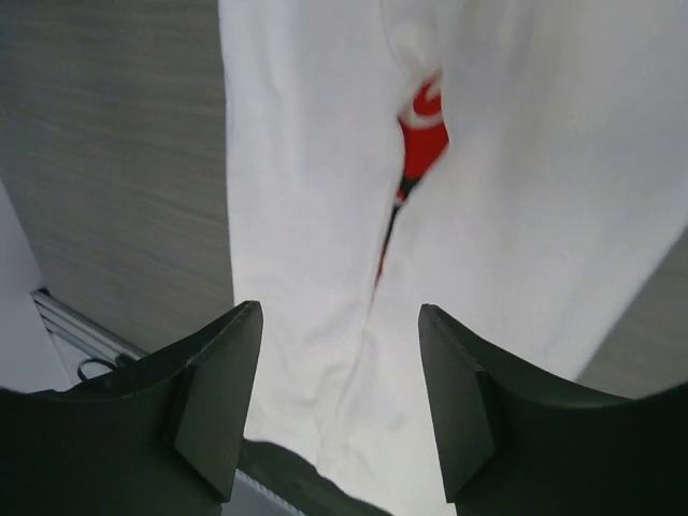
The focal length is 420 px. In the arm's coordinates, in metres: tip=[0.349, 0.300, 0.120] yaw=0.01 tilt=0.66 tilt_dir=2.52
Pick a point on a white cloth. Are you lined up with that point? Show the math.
White cloth: at (550, 209)
Spot straight below the gripper: (440, 214)
Gap right in the picture ≈ 0.052 m
Gap up in the picture ≈ 0.014 m
Picture right, in the arm's axes = (cos(yaw), sin(yaw)) = (cos(0.01), sin(0.01)) = (1.000, 0.010)
Picture up, in the arm's axes = (-sin(yaw), cos(yaw)) = (-0.010, 1.000)
Move = gap right × picture right + gap up × picture up = 0.052 × (1.000, 0.010) + 0.014 × (-0.010, 1.000) = (0.052, 0.015) m
Goal = tip + move = (0.349, 0.300) + (0.052, 0.015) = (0.401, 0.315) m
Distance to move = √(0.052² + 0.015²) = 0.054 m
Lined up (within 0.02 m)? 0.054 ≥ 0.02, so no
